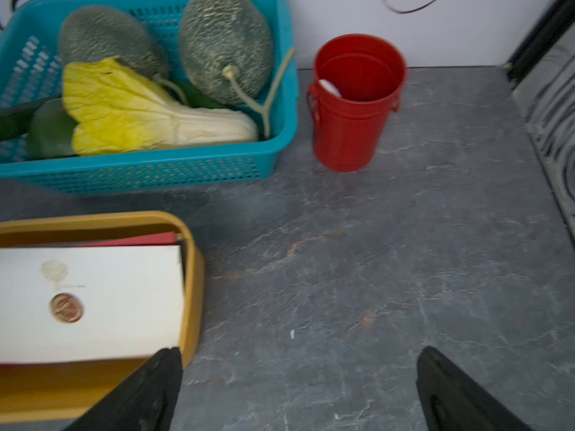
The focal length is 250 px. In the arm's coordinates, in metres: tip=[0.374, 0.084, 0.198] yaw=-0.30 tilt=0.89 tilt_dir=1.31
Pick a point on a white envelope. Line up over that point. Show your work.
White envelope: at (125, 282)
Going straight down, the gripper lands at: (308, 348)
Error right in the picture ≈ -0.175 m
Error up in the picture ≈ 0.053 m
Picture right, in the arm's axes = (cos(yaw), sin(yaw)) = (cos(-0.30), sin(-0.30)) = (0.955, -0.296)
Picture up, in the arm's axes = (-sin(yaw), cos(yaw)) = (0.296, 0.955)
Move = error right × picture right + error up × picture up = -0.175 × (0.955, -0.296) + 0.053 × (0.296, 0.955) = (-0.151, 0.102) m
Target = tip + move = (0.374, 0.084) + (-0.151, 0.102) = (0.223, 0.186) m
Length of the move = √((-0.151)² + 0.102²) = 0.182 m
Lined up before moving (within 0.02 m)? 0.182 ≥ 0.02, so no
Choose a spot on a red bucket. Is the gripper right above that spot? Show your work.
Red bucket: at (360, 63)
Going straight down, the gripper lands at: (308, 348)
Error right in the picture ≈ 0.067 m
Error up in the picture ≈ 0.288 m
Picture right, in the arm's axes = (cos(yaw), sin(yaw)) = (cos(-0.30), sin(-0.30)) = (0.955, -0.296)
Picture up, in the arm's axes = (-sin(yaw), cos(yaw)) = (0.296, 0.955)
Move = error right × picture right + error up × picture up = 0.067 × (0.955, -0.296) + 0.288 × (0.296, 0.955) = (0.149, 0.255) m
Target = tip + move = (0.374, 0.084) + (0.149, 0.255) = (0.523, 0.339) m
Length of the move = √(0.149² + 0.255²) = 0.295 m
Lined up (within 0.02 m)? 0.295 ≥ 0.02, so no
